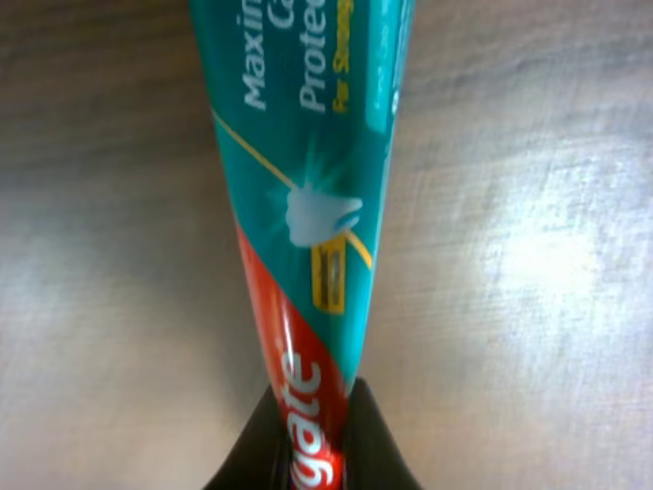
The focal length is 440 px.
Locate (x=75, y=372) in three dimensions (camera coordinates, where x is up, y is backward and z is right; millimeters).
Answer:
(-35, -119, -70)

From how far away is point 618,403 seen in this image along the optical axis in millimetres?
118

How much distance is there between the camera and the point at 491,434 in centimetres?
12.8

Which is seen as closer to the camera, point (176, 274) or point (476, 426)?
point (176, 274)

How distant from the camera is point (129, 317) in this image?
106mm

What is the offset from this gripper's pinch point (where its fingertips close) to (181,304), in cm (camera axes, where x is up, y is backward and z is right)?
(2.0, -0.8, -2.9)

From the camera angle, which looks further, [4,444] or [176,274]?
[4,444]

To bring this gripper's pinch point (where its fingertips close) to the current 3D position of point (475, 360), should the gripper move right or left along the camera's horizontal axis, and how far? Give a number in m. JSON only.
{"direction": "right", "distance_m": 0.042}

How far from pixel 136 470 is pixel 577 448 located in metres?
0.139

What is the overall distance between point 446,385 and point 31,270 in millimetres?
106

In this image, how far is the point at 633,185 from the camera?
84 millimetres

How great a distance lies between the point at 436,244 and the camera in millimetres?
92

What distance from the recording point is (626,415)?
0.121 m

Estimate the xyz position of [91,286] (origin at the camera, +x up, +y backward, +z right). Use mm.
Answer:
(-10, -101, -55)

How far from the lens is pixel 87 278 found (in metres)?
0.099

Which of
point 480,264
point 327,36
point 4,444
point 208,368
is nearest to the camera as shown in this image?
point 327,36

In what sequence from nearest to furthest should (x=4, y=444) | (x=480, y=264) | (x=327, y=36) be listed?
(x=327, y=36), (x=480, y=264), (x=4, y=444)

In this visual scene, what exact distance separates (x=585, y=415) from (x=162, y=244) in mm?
118

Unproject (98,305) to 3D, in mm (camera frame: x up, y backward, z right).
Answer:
(-15, -104, -55)

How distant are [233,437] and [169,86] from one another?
104 mm

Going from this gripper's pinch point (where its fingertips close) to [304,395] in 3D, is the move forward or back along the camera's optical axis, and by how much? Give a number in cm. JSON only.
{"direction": "back", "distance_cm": 2.5}

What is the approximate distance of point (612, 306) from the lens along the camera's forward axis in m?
0.100

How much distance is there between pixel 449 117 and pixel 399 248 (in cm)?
2.8

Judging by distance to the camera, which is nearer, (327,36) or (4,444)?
(327,36)

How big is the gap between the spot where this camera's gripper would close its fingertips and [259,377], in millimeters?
26

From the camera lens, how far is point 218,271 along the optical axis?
97 millimetres

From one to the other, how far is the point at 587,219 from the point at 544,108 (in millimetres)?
26
